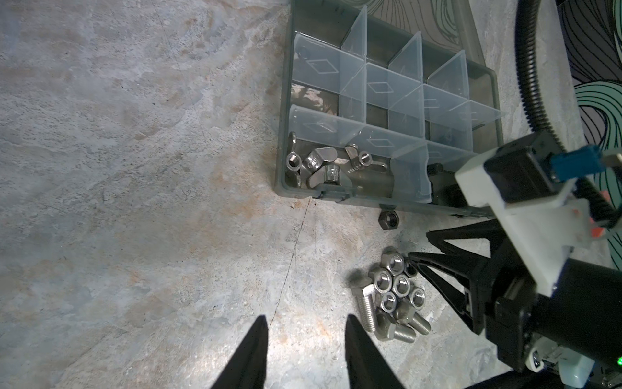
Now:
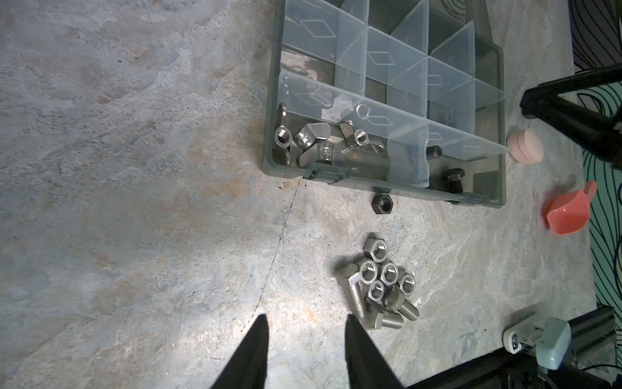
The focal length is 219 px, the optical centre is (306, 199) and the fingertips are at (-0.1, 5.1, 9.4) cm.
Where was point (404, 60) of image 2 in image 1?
[402, 87]
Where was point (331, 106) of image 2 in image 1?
[337, 132]
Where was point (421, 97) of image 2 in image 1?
[419, 118]
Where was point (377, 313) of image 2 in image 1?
[389, 325]
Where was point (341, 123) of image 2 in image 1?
[346, 147]
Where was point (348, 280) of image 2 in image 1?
[362, 290]
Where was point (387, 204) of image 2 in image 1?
[393, 220]
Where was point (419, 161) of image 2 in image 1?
[421, 178]
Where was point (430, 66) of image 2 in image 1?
[425, 92]
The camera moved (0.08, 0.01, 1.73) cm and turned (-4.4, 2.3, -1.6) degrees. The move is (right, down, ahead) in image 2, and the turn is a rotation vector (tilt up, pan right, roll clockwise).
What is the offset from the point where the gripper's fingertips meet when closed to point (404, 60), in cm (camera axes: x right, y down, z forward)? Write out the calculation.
In image 1: (402, 87)
Lens distortion: small, but non-square pixels can throw off triangulation
Depth ≈ 22.4 cm
Right of the camera ≈ 10.1 cm
Down from the camera ≈ -13.4 cm
From the fingertips = (right, down, depth) - fingertips = (10.1, -13.4, 22.4) - (-0.1, 5.1, 9.4) = (10.2, -18.5, 13.0) cm
Is that point where the fingertips would close? no
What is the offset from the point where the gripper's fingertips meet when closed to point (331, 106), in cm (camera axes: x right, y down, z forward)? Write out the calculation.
In image 1: (337, 132)
Lens distortion: small
With the camera's turn undone = (337, 132) rotated by (4.4, -2.3, 1.6) degrees = (331, 114)
Shift in y = 114 - 106 = 8 px, too small to triangulate
Depth ≈ 19.8 cm
Right of the camera ≈ 2.2 cm
Down from the camera ≈ -7.9 cm
From the fingertips = (right, down, depth) - fingertips = (2.2, -7.9, 19.8) - (-0.1, 5.1, 9.4) = (2.3, -13.0, 10.4) cm
Is that point where the fingertips would close? no
